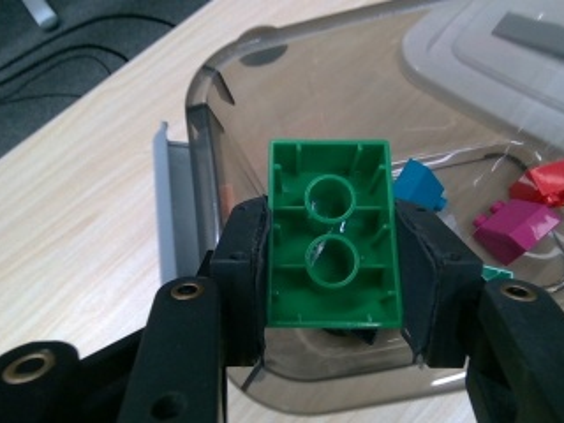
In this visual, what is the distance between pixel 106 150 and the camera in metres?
0.334

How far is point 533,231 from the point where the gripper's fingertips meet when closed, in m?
0.170

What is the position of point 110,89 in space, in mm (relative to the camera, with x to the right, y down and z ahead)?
(-160, -114, 362)

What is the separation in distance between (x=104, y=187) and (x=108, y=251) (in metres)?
0.057

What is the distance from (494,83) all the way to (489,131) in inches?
1.62

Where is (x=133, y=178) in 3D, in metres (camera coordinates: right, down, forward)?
(-0.122, -0.027, 0.318)

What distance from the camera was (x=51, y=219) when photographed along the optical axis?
1.034 feet

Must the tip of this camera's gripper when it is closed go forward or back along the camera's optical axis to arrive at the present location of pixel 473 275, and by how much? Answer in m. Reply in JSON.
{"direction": "back", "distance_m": 0.043}

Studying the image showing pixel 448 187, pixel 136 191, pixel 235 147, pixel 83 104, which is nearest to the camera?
pixel 235 147

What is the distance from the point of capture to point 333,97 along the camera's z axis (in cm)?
31.8

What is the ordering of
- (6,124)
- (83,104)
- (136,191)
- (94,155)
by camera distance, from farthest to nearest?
(6,124)
(83,104)
(94,155)
(136,191)

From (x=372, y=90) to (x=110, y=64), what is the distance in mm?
1185

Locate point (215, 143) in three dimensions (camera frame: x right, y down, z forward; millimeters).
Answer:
(-29, -30, 173)

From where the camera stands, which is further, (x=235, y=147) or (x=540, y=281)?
(x=540, y=281)

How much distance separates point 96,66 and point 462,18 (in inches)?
48.72

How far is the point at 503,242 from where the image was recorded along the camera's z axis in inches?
8.89

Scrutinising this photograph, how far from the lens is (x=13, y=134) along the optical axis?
1.187 metres

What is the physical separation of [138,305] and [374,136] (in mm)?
217

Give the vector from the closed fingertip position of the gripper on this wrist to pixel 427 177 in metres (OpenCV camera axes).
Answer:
(0.080, -0.030, 0.130)

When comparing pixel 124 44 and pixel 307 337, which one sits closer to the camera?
pixel 307 337

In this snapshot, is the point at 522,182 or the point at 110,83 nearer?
the point at 522,182

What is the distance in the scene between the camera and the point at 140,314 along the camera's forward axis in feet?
0.897

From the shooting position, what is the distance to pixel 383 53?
1.070 ft

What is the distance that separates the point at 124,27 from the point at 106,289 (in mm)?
1291

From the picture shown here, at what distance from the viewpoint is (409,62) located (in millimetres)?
311

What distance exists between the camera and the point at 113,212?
1.013ft

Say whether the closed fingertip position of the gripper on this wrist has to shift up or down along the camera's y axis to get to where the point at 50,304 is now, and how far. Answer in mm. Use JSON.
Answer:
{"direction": "down", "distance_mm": 61}
